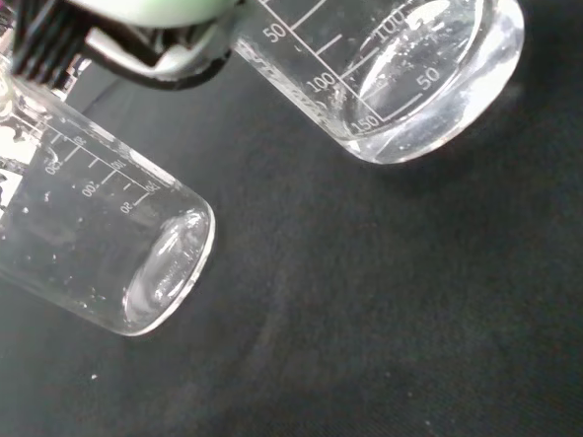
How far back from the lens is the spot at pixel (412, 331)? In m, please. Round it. 0.14 metres.
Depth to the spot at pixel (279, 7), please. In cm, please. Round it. 14 centimetres.
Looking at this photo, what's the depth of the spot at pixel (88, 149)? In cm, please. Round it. 21 centimetres.
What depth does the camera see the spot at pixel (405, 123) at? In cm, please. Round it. 16 centimetres.
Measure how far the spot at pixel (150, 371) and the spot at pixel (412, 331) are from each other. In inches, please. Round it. 4 inches.
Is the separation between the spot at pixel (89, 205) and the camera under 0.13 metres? Nope.
